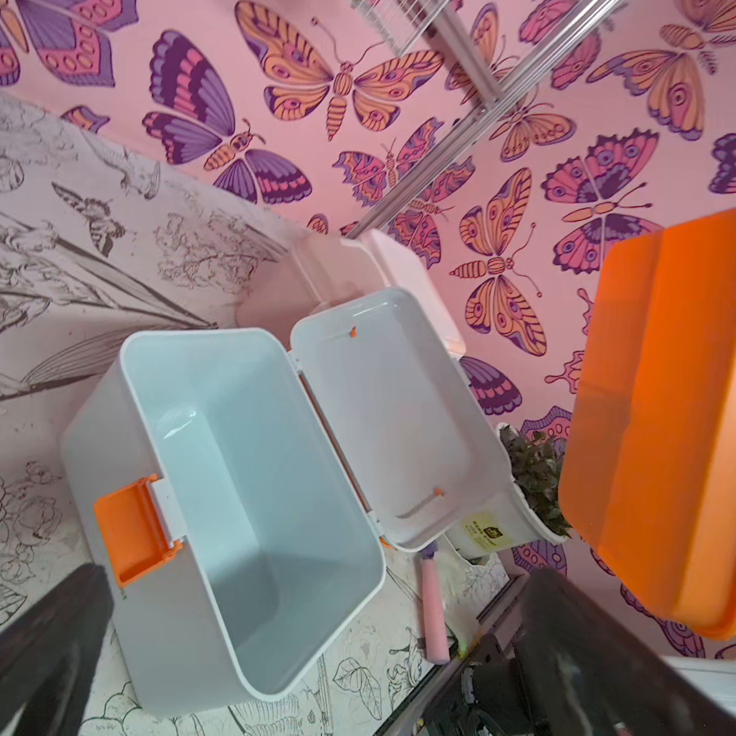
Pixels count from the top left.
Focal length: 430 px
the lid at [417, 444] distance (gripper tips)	0.352 meters
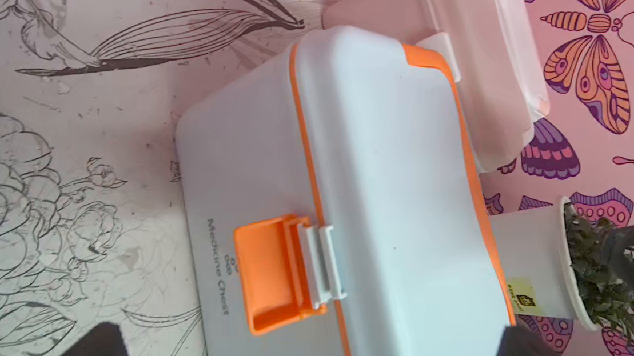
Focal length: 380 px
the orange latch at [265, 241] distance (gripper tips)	0.081 meters
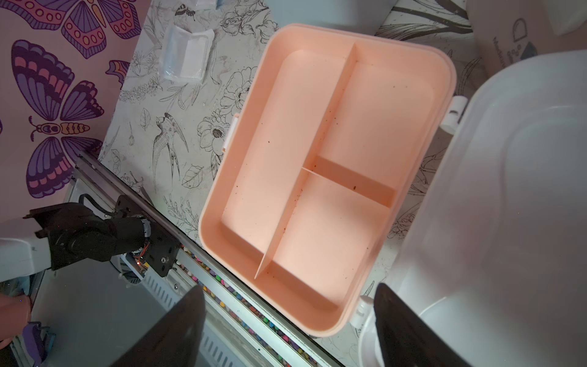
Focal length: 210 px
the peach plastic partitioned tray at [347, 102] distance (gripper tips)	0.157 meters
